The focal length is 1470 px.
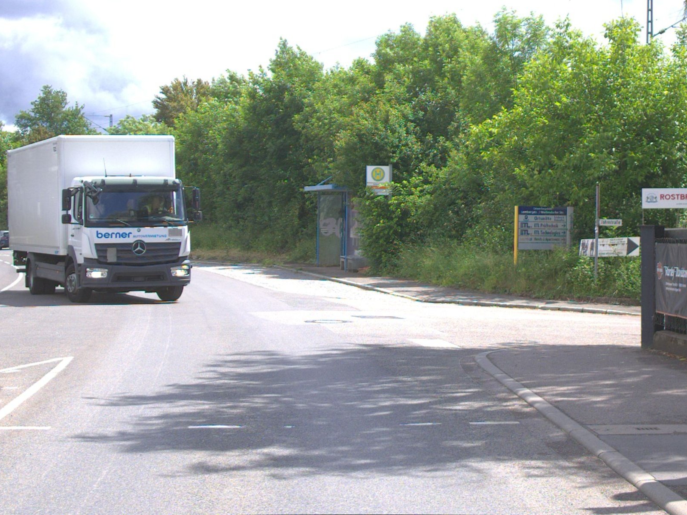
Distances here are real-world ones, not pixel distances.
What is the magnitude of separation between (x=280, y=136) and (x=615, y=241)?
2981 cm

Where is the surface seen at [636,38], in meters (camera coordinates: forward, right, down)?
(35.00, 6.99, -5.19)

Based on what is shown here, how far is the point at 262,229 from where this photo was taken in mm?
67420

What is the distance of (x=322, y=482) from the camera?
28.5 ft

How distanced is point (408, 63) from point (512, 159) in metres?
8.05

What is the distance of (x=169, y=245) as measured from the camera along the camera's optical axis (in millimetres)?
30425

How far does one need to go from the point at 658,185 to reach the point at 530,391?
977 inches

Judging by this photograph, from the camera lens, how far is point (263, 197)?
232 feet

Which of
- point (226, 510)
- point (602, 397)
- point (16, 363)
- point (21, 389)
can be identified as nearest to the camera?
point (226, 510)

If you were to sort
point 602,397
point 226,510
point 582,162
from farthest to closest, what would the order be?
point 582,162 > point 602,397 > point 226,510

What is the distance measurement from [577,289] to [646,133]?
21.8ft

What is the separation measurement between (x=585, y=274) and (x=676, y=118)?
5.35 metres

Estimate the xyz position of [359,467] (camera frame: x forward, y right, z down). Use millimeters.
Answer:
(9296, 102, 1316)

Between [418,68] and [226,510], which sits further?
[418,68]

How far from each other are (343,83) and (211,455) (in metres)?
47.3

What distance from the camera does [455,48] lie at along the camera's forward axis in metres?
48.6

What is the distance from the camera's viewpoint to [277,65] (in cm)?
6338

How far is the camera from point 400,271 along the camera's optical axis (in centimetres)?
4490

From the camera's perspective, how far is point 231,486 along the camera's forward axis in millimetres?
8626

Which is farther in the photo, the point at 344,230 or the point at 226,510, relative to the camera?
the point at 344,230

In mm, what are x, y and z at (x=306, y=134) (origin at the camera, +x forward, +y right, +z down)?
(61286, -1534, -5083)

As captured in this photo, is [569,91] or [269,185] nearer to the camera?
[569,91]

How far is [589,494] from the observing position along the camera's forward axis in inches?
326
